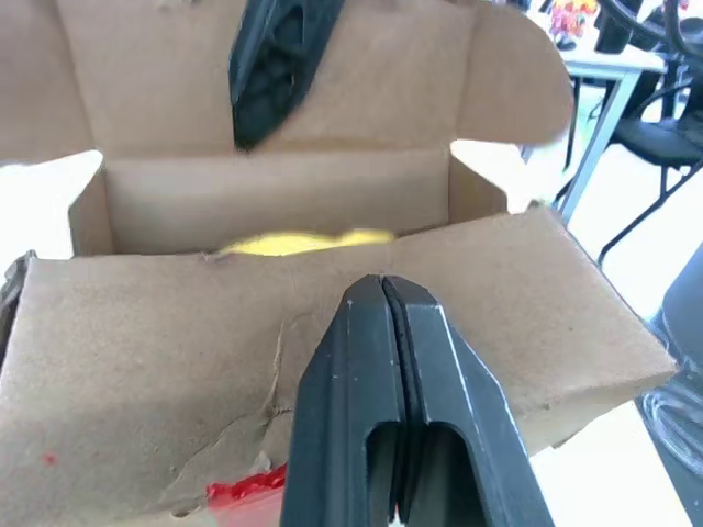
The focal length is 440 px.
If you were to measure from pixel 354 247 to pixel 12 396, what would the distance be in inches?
3.47

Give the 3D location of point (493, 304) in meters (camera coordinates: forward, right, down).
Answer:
(0.111, 0.036, 0.010)

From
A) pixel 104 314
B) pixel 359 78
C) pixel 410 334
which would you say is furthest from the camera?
pixel 359 78

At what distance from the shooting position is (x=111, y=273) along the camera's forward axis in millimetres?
107

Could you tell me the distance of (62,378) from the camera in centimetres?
8.9

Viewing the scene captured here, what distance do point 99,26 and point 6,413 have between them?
13.0 cm

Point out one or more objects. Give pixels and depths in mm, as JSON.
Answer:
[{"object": "red tape", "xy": [243, 490], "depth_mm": 80}]

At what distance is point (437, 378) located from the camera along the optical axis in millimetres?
63

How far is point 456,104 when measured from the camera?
0.197 metres

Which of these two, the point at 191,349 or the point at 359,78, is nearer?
the point at 191,349

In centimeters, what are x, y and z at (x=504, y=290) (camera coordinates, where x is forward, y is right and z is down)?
(11.4, 4.0, 0.7)

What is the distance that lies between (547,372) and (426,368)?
5.0cm

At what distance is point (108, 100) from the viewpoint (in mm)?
167

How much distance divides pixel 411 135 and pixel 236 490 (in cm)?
16.4

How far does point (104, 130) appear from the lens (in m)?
0.174

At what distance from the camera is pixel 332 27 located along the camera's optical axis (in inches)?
5.56

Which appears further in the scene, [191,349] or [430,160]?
[430,160]

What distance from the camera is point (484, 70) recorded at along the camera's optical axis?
0.604 feet
